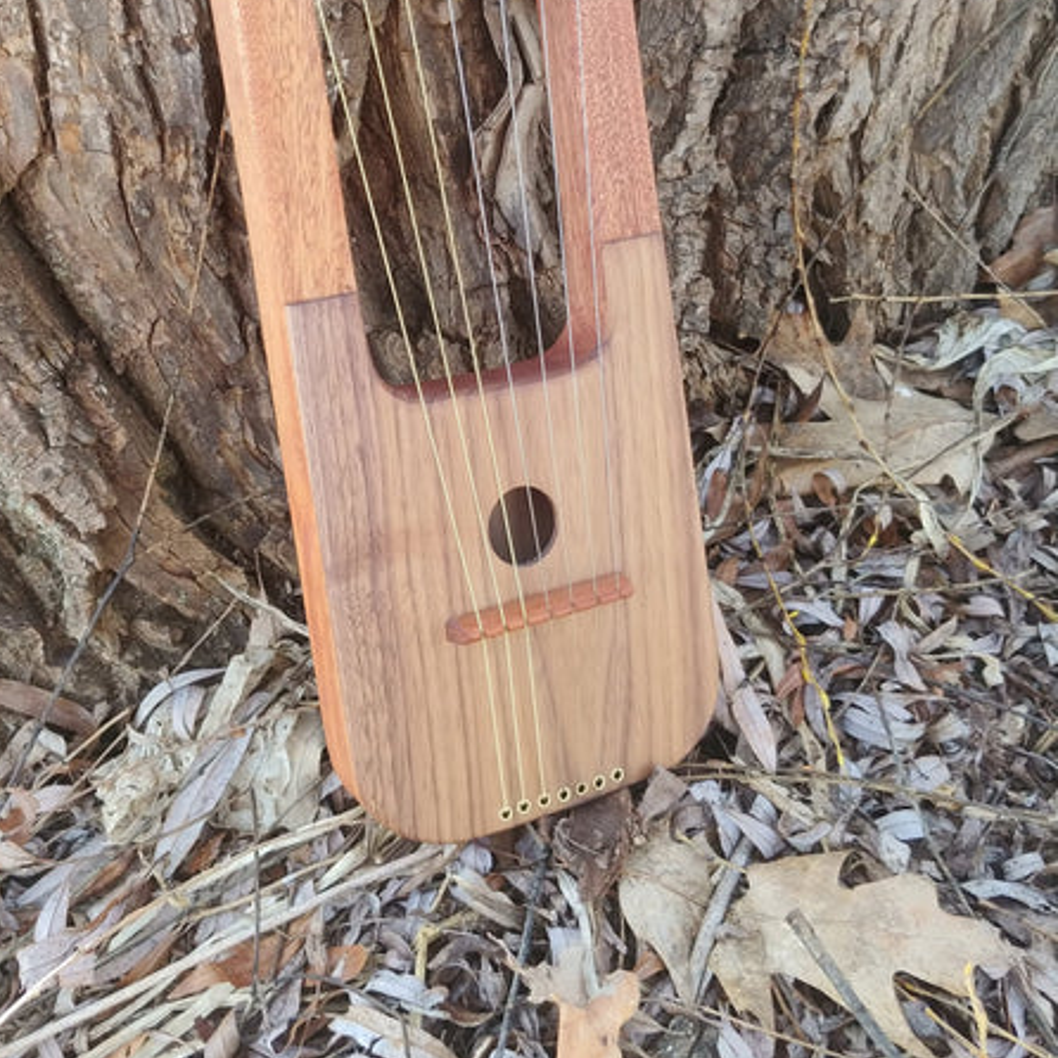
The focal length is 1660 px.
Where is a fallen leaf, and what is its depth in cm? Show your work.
Location: (848, 940)
Endpoints: (729, 931), (1011, 954)
Apparent size = sqrt((1011 - 729)^2 + (954 - 931)^2) = 283 px
Real size: about 9.5 cm
Distance = focal length * real size / apparent size = 1660 * 9.5 / 283 = 55.7 cm
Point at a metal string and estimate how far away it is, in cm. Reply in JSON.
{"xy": [456, 271], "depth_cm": 67.7}
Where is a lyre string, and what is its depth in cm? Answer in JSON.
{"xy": [428, 288], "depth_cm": 62.9}
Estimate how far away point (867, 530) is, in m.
0.725
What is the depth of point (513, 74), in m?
0.663
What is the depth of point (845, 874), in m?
0.580
